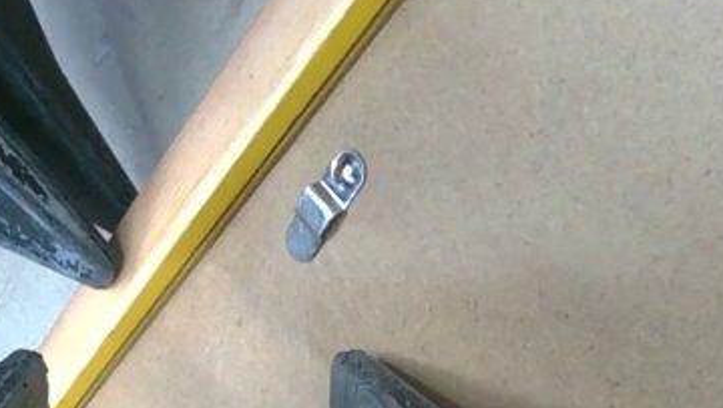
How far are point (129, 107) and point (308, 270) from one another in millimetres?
73

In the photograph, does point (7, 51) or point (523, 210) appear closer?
point (523, 210)

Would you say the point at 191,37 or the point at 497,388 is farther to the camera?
the point at 191,37

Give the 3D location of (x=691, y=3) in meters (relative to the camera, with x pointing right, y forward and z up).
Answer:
(0.040, 0.120, 0.025)

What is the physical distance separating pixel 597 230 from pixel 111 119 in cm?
12.7

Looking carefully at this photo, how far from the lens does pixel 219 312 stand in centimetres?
17.8

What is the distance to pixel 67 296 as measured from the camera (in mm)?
231

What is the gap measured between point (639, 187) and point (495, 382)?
3.7cm

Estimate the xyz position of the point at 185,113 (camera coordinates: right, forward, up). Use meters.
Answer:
(-0.040, 0.194, 0.020)

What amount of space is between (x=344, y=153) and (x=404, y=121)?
1.3cm

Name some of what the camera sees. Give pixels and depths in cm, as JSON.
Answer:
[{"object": "backing board", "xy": [637, 83], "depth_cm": 12.5}]

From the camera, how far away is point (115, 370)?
20.3 centimetres

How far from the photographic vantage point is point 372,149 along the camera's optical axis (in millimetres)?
151

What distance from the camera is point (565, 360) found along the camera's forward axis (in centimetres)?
13.3

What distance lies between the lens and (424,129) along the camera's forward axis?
145 millimetres

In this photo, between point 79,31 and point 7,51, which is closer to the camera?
point 7,51

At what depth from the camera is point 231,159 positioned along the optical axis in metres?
0.160

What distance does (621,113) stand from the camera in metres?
0.126
